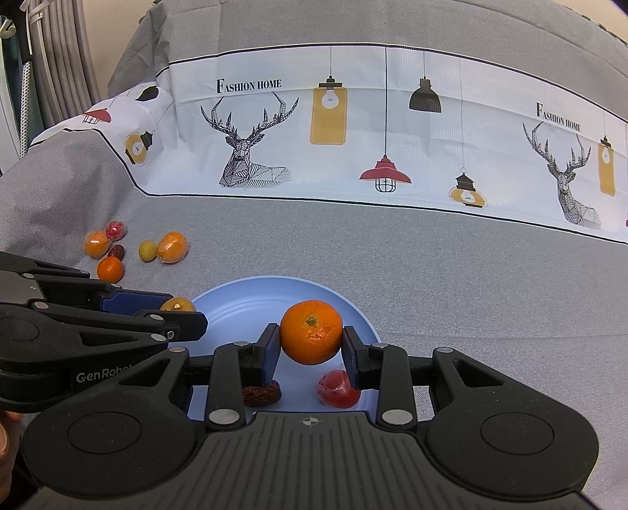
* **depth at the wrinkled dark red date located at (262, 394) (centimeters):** 20.7
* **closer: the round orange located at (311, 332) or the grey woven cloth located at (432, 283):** round orange
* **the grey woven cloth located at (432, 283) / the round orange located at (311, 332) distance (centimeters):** 21.3
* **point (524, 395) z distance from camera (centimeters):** 5.5
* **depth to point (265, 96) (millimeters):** 482
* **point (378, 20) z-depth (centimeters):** 38.2
